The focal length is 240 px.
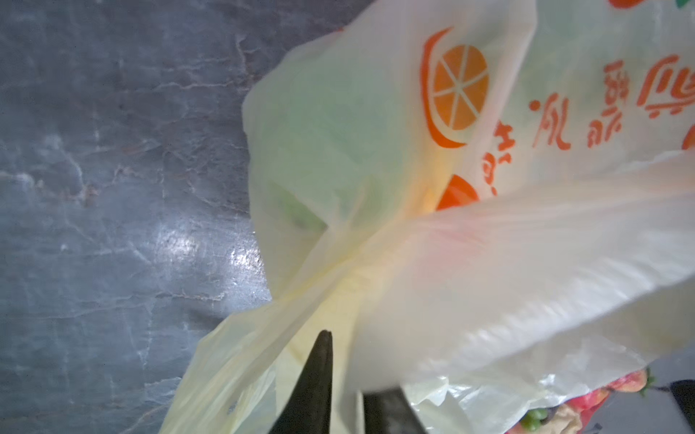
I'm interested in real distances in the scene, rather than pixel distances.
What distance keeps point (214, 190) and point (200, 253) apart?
1.42 inches

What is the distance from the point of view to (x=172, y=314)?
0.143 m

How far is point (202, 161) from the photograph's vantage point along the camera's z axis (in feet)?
0.404

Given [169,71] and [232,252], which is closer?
[169,71]

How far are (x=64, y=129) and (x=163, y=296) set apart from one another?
86 mm

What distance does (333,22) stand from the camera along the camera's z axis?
12.4 cm

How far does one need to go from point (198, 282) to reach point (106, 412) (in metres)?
0.095

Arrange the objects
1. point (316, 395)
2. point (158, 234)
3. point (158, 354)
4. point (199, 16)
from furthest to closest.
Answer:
point (158, 354)
point (158, 234)
point (199, 16)
point (316, 395)

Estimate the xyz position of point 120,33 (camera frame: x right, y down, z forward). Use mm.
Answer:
(-92, -66, 99)

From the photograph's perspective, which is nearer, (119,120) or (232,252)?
(119,120)

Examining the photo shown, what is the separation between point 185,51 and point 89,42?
3.3 centimetres

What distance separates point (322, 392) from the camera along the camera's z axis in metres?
0.059

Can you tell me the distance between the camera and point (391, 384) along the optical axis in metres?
0.062

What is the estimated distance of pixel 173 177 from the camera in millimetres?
121

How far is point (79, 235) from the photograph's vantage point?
115 millimetres

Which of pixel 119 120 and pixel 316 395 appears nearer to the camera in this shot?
pixel 316 395

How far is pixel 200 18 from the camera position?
0.106m

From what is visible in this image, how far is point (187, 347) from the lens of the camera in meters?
0.152

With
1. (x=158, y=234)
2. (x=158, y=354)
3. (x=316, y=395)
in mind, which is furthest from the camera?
(x=158, y=354)

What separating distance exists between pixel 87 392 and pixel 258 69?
195 millimetres

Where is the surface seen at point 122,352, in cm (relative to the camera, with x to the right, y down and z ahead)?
(-12.9, 7.8, 13.9)

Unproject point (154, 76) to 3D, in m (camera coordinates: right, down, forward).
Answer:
(-0.085, -0.053, 0.106)
